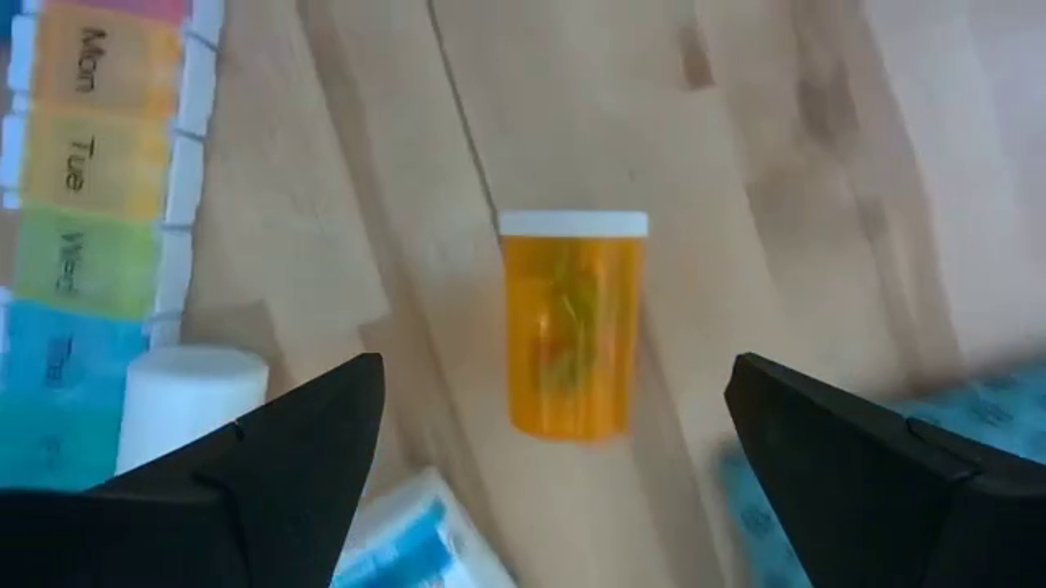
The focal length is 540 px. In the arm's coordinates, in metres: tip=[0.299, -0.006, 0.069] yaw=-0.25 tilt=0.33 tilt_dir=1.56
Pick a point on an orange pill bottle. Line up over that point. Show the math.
Orange pill bottle: pixel (571, 324)
Going straight down, the gripper lands at: (570, 349)
Error right in the picture: about 0.000 m
Error up in the picture: about 0.007 m
Picture right, in the arm's axes = (cos(yaw), sin(yaw)) = (cos(-0.25), sin(-0.25)) = (0.969, -0.247)
Picture up, in the arm's axes = (-sin(yaw), cos(yaw)) = (0.247, 0.969)
Move = error right * picture right + error up * picture up = 0.000 * (0.969, -0.247) + 0.007 * (0.247, 0.969) = (0.002, 0.007) m
Goal = tip + move = (0.299, -0.006) + (0.002, 0.007) = (0.301, 0.001) m
Distance to move = sqrt(0.002^2 + 0.007^2) = 0.007 m
Already lined up (within 0.02 m)? 0.007 < 0.02, so yes
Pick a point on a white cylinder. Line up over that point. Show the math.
White cylinder: pixel (185, 400)
Going straight down, the gripper lands at: (570, 349)
Error right in the picture: about -0.123 m
Error up in the picture: about -0.019 m
Picture right, in the arm's axes = (cos(yaw), sin(yaw)) = (cos(-0.25), sin(-0.25)) = (0.969, -0.247)
Picture up, in the arm's axes = (-sin(yaw), cos(yaw)) = (0.247, 0.969)
Move = error right * picture right + error up * picture up = -0.123 * (0.969, -0.247) + (-0.019) * (0.247, 0.969) = (-0.124, 0.012) m
Goal = tip + move = (0.299, -0.006) + (-0.124, 0.012) = (0.175, 0.006) m
Distance to move = sqrt((-0.124)^2 + 0.012^2) = 0.125 m
Already lined up (within 0.02 m)? 0.125 >= 0.02, so no
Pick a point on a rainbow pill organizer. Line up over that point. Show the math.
Rainbow pill organizer: pixel (90, 196)
Going straight down, the gripper lands at: (570, 349)
Error right in the picture: about -0.160 m
Error up in the picture: about 0.047 m
Picture right, in the arm's axes = (cos(yaw), sin(yaw)) = (cos(-0.25), sin(-0.25)) = (0.969, -0.247)
Picture up, in the arm's axes = (-sin(yaw), cos(yaw)) = (0.247, 0.969)
Move = error right * picture right + error up * picture up = -0.160 * (0.969, -0.247) + 0.047 * (0.247, 0.969) = (-0.143, 0.085) m
Goal = tip + move = (0.299, -0.006) + (-0.143, 0.085) = (0.156, 0.079) m
Distance to move = sqrt((-0.143)^2 + 0.085^2) = 0.166 m
Already lined up (within 0.02 m)? 0.166 >= 0.02, so no
